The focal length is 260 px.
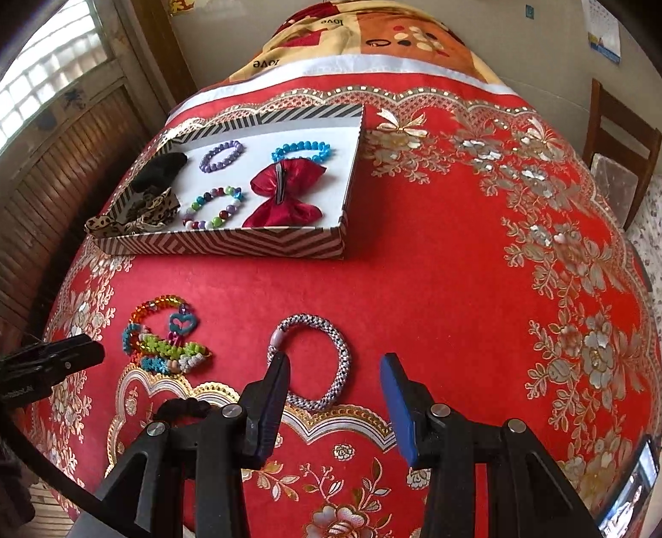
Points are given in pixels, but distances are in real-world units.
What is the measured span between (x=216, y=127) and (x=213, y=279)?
0.905 feet

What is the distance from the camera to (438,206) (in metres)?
0.221

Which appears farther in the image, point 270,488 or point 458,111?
point 458,111

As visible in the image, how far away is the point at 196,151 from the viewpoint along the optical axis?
0.364 meters

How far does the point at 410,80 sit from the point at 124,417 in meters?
0.552

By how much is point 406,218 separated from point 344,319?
0.105 m

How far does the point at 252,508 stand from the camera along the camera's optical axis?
108 millimetres

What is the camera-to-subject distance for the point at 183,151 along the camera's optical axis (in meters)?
0.375

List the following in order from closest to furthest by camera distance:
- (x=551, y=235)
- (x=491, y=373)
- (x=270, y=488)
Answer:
(x=270, y=488) → (x=491, y=373) → (x=551, y=235)

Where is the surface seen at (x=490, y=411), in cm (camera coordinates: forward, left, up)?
(12.3, -10.0, -8.6)

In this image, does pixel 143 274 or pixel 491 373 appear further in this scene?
pixel 143 274

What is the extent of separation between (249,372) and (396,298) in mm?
113

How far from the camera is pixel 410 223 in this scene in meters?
0.213

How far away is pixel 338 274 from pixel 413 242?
0.214ft

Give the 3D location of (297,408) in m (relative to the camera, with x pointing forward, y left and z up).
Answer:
(0.145, 0.021, -0.085)

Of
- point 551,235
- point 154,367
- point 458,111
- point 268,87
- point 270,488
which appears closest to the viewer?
point 270,488

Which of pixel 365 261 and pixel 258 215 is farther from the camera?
pixel 258 215

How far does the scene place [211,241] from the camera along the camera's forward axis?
0.664 ft

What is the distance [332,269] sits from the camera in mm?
197

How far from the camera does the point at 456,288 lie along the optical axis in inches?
6.87

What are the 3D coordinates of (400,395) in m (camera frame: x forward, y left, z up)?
(0.083, -0.025, -0.044)

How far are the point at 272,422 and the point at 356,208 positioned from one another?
0.630 ft

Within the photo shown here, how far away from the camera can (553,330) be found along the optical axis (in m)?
0.141
